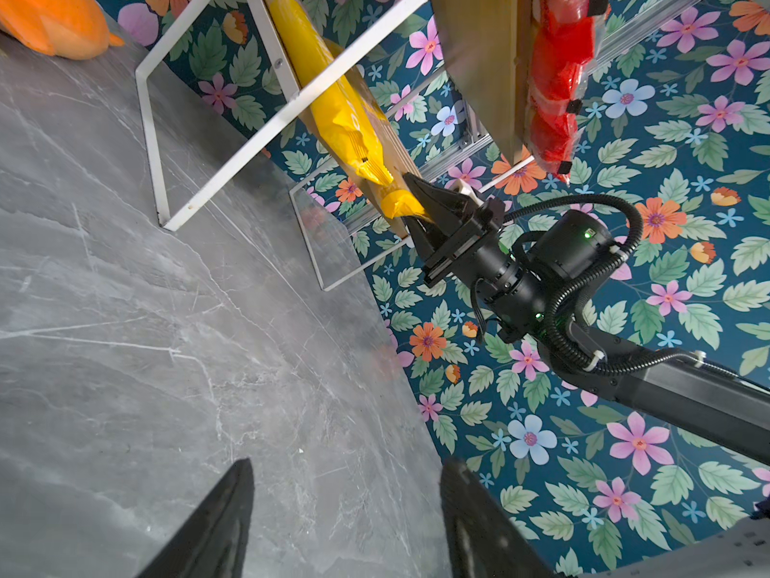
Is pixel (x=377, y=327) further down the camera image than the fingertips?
No.
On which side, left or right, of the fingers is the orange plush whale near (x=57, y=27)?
left
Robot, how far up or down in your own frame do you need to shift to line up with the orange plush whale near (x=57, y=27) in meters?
up 0.143
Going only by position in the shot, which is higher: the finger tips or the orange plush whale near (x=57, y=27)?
The orange plush whale near (x=57, y=27).
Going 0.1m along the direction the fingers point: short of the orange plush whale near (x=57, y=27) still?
Yes.
